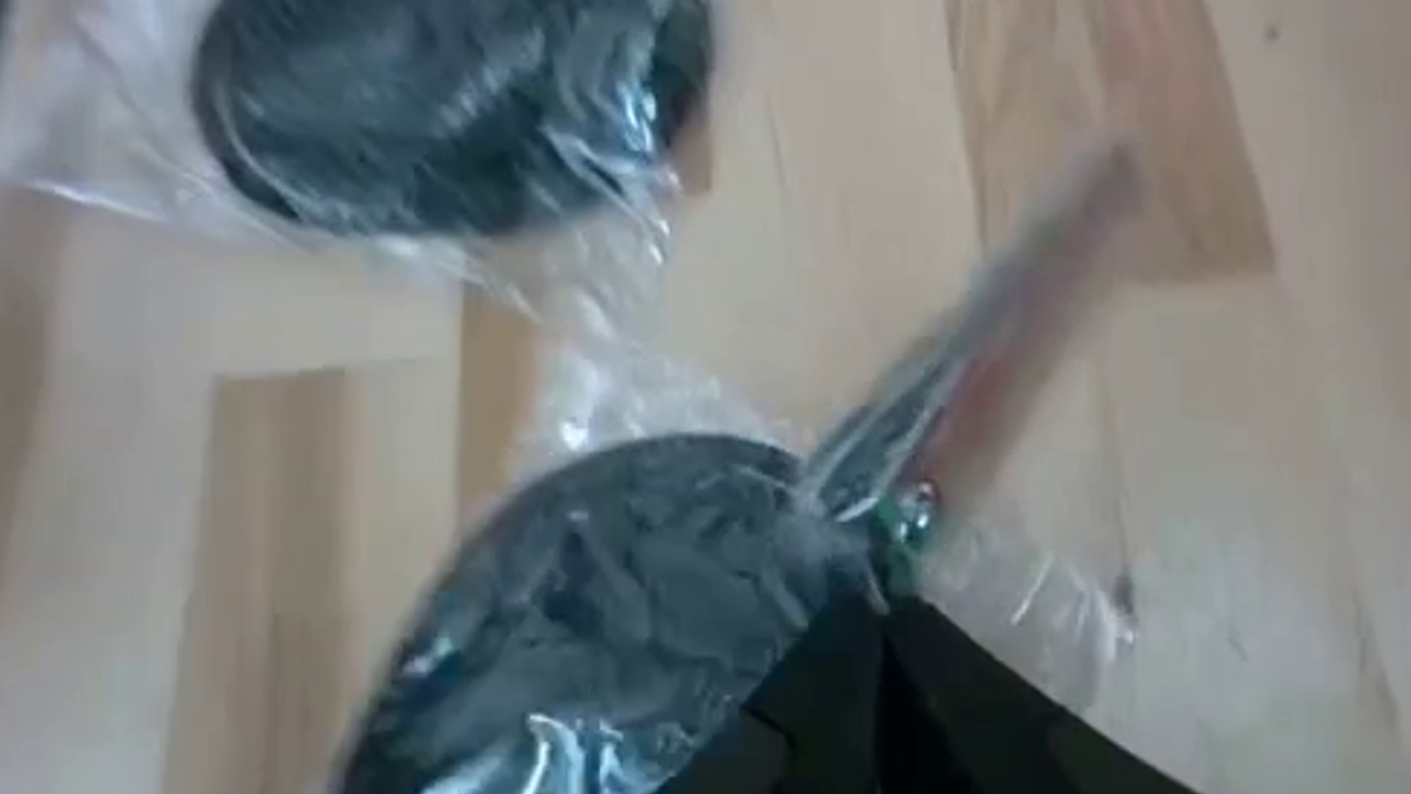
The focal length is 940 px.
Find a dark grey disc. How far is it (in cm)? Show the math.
Location: (447, 85)
Edge pixels: (192, 88), (699, 88)
Size in pixels = 699 - 192 = 507 px
Physical size: about 9.6 cm
Depth = focal length * physical size / size in pixels = 940 * 9.6 / 507 = 17.8 cm
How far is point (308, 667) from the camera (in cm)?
14.2
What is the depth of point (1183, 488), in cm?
13.9
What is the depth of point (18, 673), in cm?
14.5
